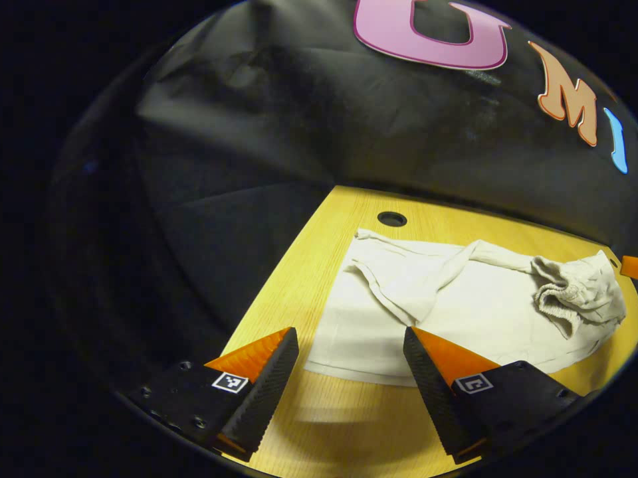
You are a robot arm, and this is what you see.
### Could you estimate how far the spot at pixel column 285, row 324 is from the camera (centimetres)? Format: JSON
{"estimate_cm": 19.3}

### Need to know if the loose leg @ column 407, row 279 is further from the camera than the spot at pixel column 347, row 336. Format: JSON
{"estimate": true}

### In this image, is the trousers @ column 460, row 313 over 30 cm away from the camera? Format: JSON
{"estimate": false}

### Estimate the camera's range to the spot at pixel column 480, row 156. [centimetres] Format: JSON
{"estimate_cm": 31.3}

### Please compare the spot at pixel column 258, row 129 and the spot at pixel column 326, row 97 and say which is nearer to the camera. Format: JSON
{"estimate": "spot at pixel column 326, row 97"}

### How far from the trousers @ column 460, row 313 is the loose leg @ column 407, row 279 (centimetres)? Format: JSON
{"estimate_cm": 7.8}

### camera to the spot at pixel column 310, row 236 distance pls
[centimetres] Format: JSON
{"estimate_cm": 32.4}

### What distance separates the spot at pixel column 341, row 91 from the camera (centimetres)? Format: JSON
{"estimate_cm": 30.4}

